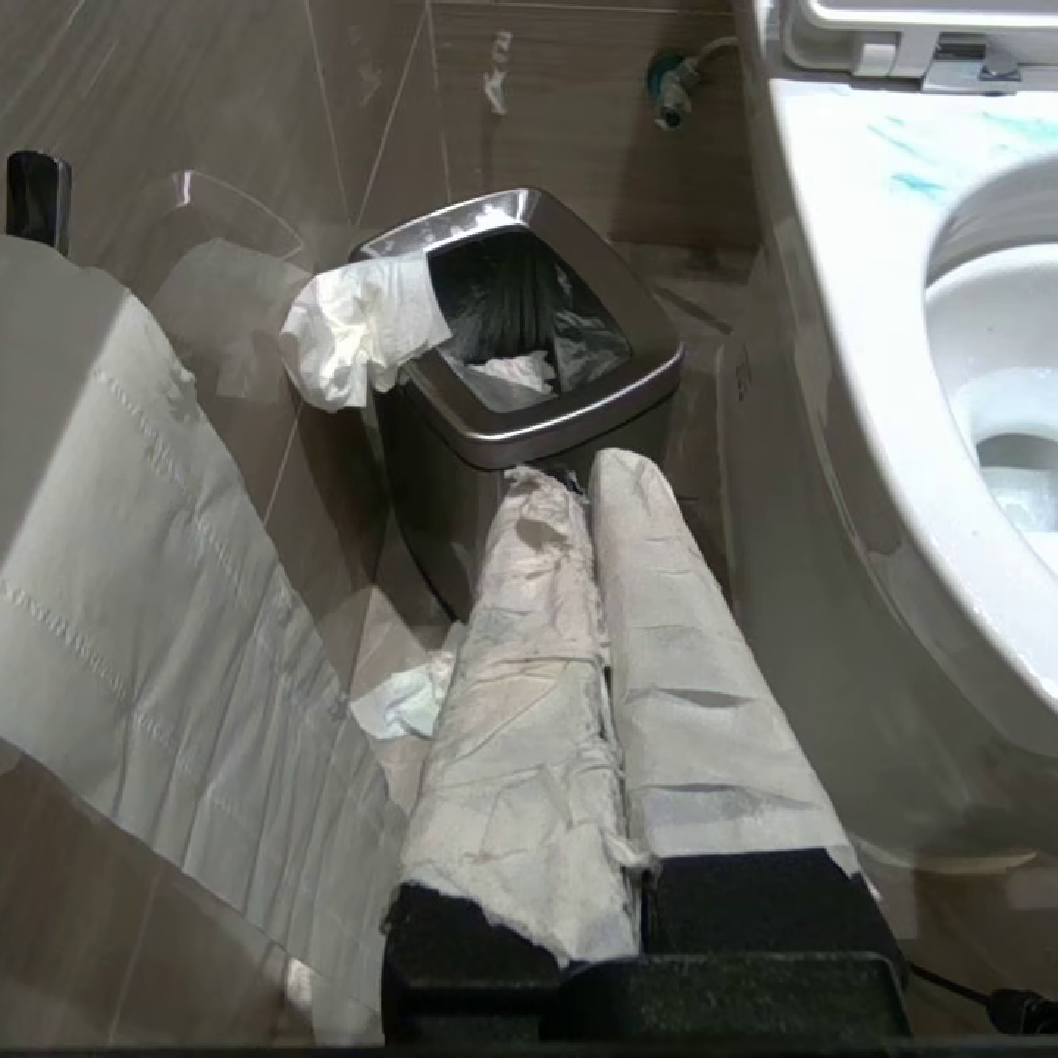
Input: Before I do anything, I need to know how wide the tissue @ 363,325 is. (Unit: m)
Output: I'd estimate 0.103 metres.
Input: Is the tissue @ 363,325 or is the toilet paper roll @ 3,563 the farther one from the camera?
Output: It would be the tissue.
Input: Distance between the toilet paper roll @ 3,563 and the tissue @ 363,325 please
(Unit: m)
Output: Looks like 0.474 metres.
